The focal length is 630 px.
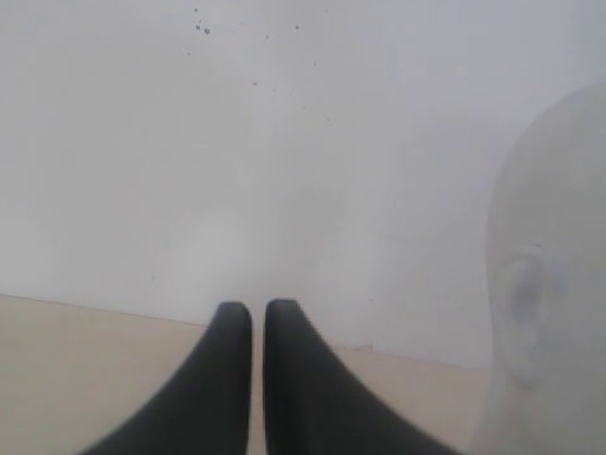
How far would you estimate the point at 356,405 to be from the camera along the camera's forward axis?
0.081 meters

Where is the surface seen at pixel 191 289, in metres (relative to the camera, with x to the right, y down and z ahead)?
(-0.133, 0.074, 0.750)

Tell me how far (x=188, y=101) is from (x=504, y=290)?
1.400 feet

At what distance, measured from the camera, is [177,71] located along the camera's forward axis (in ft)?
2.100

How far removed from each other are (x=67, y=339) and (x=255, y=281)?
223 millimetres

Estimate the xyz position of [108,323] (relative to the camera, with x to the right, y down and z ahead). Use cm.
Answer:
(-22.9, 11.3, 73.7)

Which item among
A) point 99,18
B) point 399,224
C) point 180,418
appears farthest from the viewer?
point 399,224

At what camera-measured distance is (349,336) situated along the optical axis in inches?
32.18

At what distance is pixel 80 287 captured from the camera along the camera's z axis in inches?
28.41

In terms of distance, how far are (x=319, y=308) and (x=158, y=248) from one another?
215mm

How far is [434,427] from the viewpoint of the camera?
718 millimetres

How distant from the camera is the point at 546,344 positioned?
1.005 ft

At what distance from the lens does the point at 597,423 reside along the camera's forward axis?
28.2 cm

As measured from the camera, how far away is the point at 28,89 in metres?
0.625

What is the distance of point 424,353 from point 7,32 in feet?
2.042

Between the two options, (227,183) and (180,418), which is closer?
(180,418)

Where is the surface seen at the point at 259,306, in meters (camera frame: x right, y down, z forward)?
(-0.008, 0.014, 0.112)

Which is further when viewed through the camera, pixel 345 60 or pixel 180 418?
pixel 345 60

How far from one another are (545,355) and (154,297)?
0.526 metres

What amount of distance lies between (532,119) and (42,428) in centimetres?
59.3

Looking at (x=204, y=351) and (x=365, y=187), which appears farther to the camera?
(x=365, y=187)

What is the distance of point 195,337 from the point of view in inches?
30.15

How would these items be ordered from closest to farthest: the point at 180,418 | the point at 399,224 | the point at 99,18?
the point at 180,418 < the point at 99,18 < the point at 399,224
